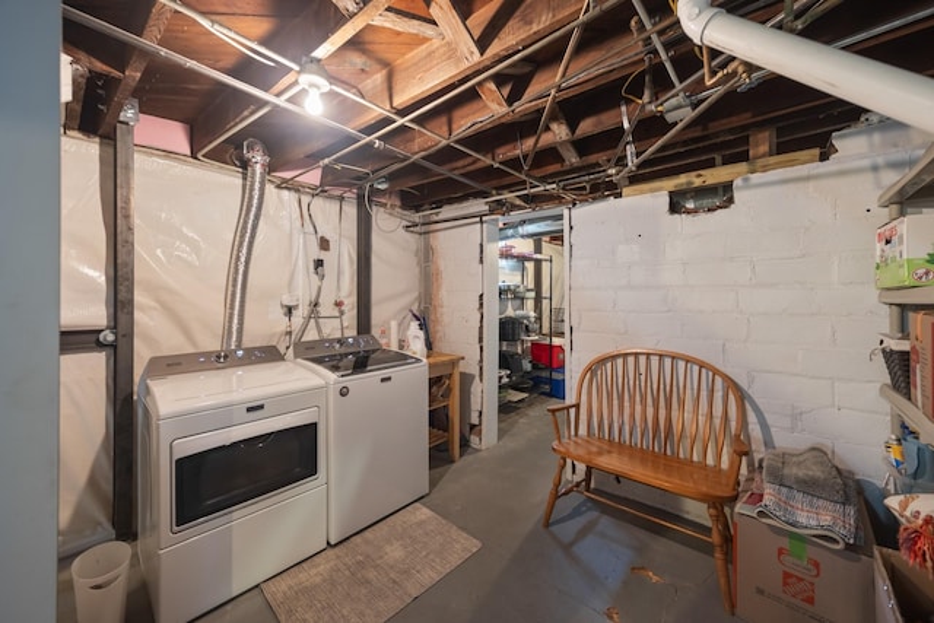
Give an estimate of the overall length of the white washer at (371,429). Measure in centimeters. About 92.5 centimeters, I think.
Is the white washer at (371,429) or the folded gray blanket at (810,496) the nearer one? The folded gray blanket is closer to the camera.
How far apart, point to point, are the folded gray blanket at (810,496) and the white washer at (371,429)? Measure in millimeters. About 1807 millimeters.
